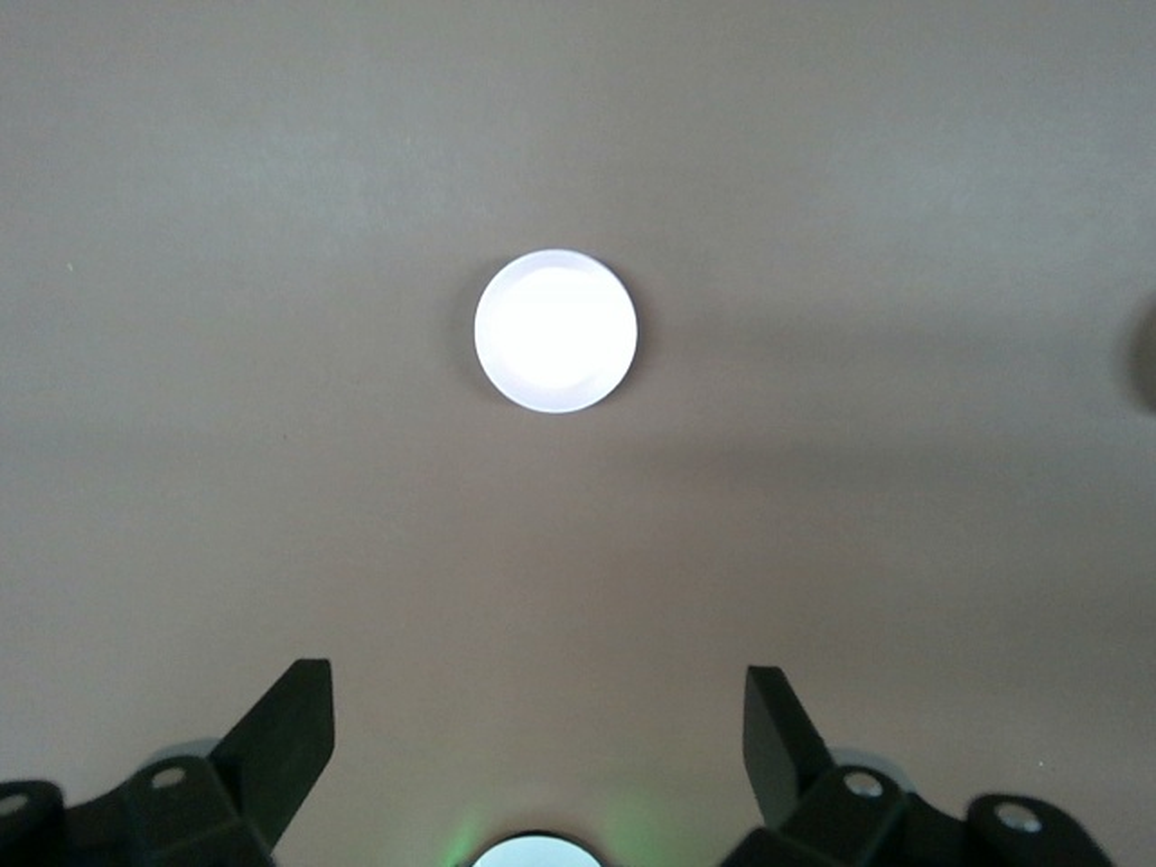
What does the white bowl measure across, in centimeters? Just the number. -> 12.5
From where this photo was taken, how far away is the white bowl, in centimeters? Just the number. -> 55.7
